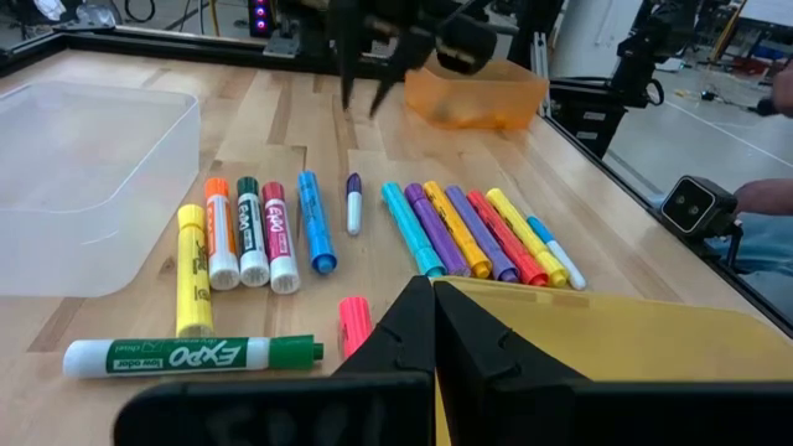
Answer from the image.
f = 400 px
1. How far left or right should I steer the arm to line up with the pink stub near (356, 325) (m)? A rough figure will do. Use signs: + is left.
0.04
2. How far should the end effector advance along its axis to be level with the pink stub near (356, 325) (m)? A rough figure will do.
0.10
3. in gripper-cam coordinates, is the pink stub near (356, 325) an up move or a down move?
down
